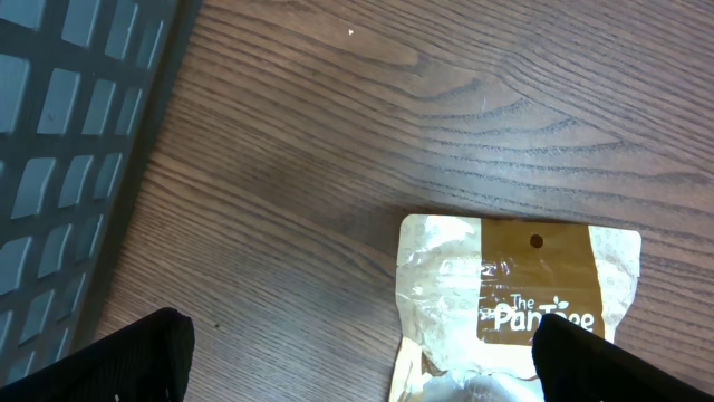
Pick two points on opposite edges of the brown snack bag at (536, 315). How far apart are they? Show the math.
Actual size ≈ 12.9 cm
Opposite edges: (399, 307), (620, 320)
Size in pixels = √((620 - 399)² + (320 - 307)²) = 221 px
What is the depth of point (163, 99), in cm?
23.2
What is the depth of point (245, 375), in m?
0.26
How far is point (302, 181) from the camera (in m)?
0.24
